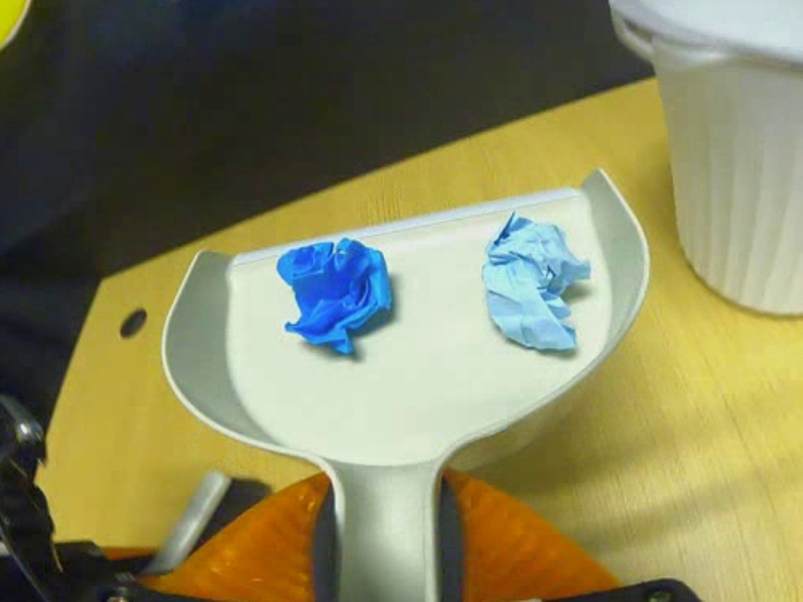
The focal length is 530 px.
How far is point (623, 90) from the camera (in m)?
0.544
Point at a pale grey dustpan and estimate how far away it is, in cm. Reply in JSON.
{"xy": [413, 384], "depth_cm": 18.7}
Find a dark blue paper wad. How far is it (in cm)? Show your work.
Location: (333, 288)
Edge pixels: (297, 304), (390, 288)
Span in pixels = √((390 - 297)² + (304 - 288)²) = 94 px
Physical span ≈ 3.7 cm
Depth = focal length × physical span / span in pixels = 530 × 3.7 / 94 = 20.9 cm
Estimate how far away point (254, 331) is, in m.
0.221
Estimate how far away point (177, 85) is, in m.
0.500
